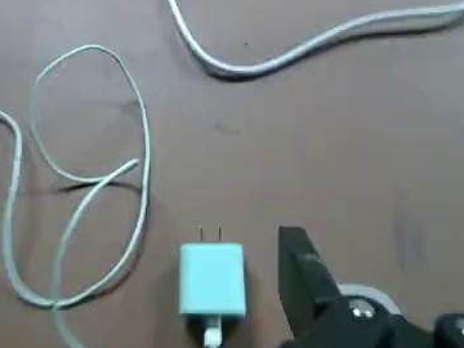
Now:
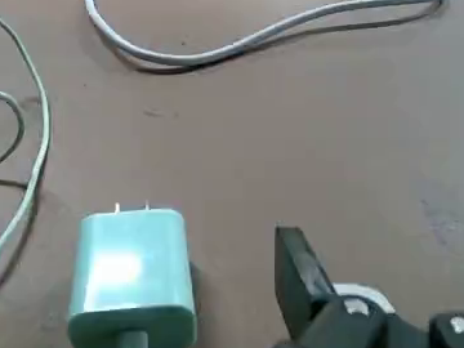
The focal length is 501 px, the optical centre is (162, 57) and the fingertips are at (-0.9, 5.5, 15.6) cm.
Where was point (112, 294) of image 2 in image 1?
[201, 302]
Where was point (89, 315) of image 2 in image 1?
[189, 313]
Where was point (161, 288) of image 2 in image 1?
[228, 299]
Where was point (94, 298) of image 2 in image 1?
[191, 304]
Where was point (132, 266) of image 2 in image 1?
[211, 284]
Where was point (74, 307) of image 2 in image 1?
[181, 307]
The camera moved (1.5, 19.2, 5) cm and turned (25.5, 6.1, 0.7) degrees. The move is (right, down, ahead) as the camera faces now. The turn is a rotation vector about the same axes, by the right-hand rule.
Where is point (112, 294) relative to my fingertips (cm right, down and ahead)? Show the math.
In image 1: (201, 302)
Lens distortion: small
Corrected for the turn = (201, 302) rotated by (-25.5, -6.1, -0.7) degrees = (158, 686)
Shift in y = 686 − 294 = 392 px
Pixels from centre = 686 − 57 = 629 px
Depth = (focal length × move down − pixels from centre × move ahead) / shift = (501 × 19.2 − 629 × 5) / 392 = (9619.2 − 3145) / 392 = 6474.2 / 392 = 16.5 cm
Right of the camera = (x − centre x) × depth / focal length = (112 − 162) × 16.5 / 501 = -1.6 cm
Down from the camera = (y − centre y) × depth / focal length = (294 − 57) × 16.5 / 501 = 7.8 cm
Offset = (right, down, depth) − fingertips = (-1.6, 7.8, 16.5) − (-0.9, 5.5, 15.6) = (-0.7, 2.3, 0.9) cm
Between the fingers? no
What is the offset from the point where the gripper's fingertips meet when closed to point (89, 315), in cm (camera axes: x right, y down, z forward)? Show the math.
In image 1: (189, 313)
Lens distortion: small
Corrected for the turn = (189, 313) rotated by (-25.5, -6.1, -0.7) degrees = (141, 711)
Shift in y = 711 − 315 = 396 px
Pixels from centre = 711 − 57 = 654 px
Depth = (focal length × move down − pixels from centre × move ahead) / shift = (501 × 19.2 − 654 × 5) / 396 = (9619.2 − 3270) / 396 = 6349.2 / 396 = 16.0 cm
Right of the camera = (x − centre x) × depth / focal length = (89 − 162) × 16.0 / 501 = -2.3 cm
Down from the camera = (y − centre y) × depth / focal length = (315 − 57) × 16.0 / 501 = 8.2 cm
Offset = (right, down, depth) − fingertips = (-2.3, 8.2, 16.0) − (-0.9, 5.5, 15.6) = (-1.4, 2.7, 0.4) cm
Between the fingers? no
